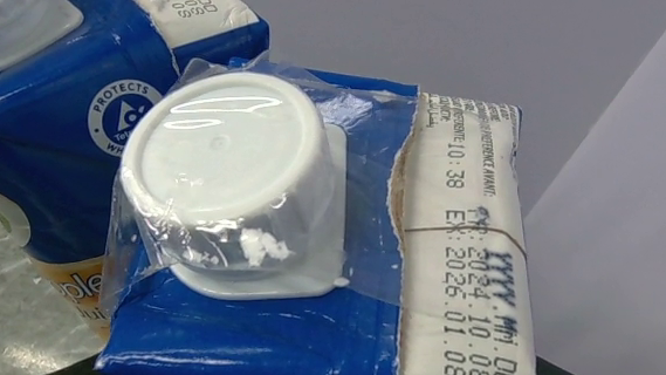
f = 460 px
How far to the left or right of where the gripper is pointing is the white cap located at (x=229, y=174)? Report lengths in cm.
=> It comes to 1.0 cm to the left.
